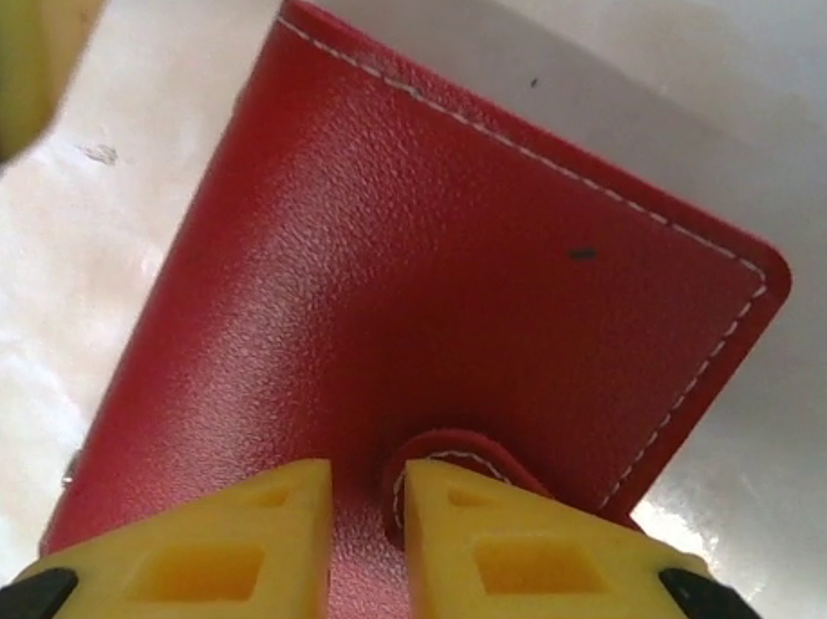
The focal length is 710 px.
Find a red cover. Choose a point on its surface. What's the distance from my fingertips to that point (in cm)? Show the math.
Where the fingertips would meet: at (369, 494), depth ≈ 9.3 cm
Red cover: at (403, 267), depth ≈ 10.0 cm
Forward = object depth − fingertip depth = 10.0 − 9.3 = 0.7 cm
Right of the fingertips ≈ 0.5 cm
Down from the fingertips ≈ -2.9 cm
Total distance = √(forward² + right² + down²) = √(0.7² + 0.5² + (-2.9)²) = 3.0 cm
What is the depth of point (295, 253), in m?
0.103
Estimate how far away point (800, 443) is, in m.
0.100
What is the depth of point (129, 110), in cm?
11.9
